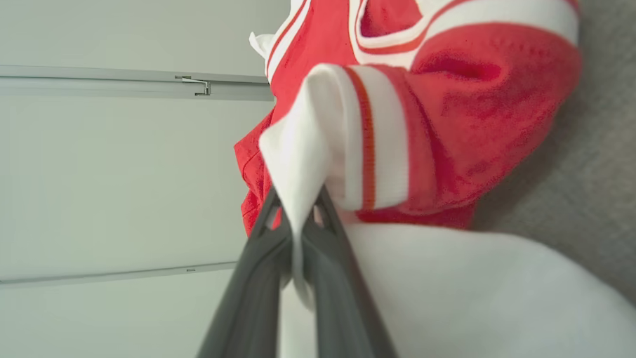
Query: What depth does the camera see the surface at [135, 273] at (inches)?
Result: 45.5 in.
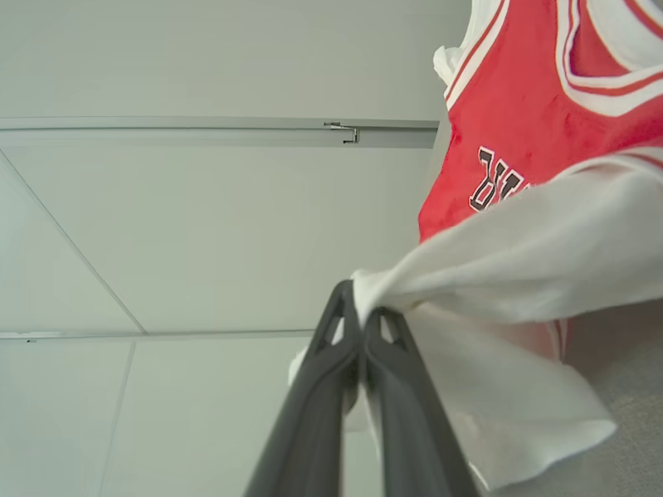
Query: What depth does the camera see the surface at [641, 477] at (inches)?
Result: 8.0 in.
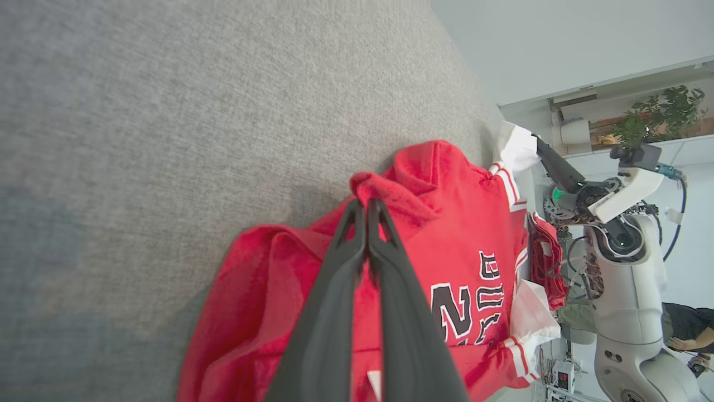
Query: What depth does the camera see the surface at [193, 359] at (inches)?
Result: 3.4 in.
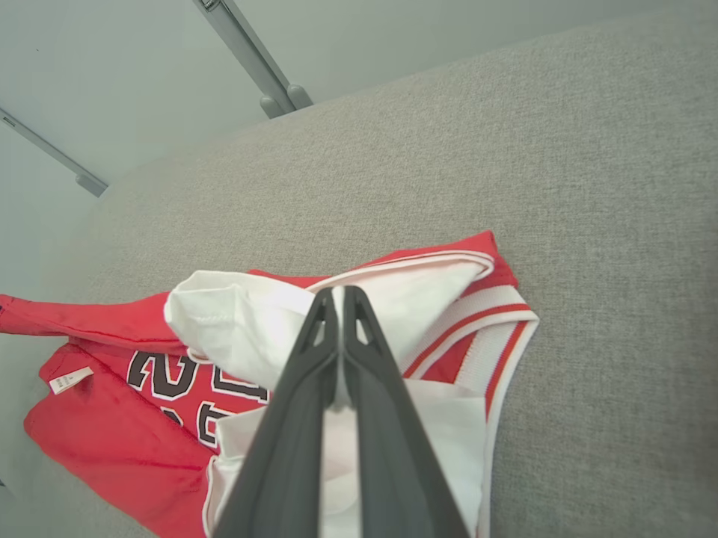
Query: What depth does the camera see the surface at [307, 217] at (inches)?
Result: 11.4 in.
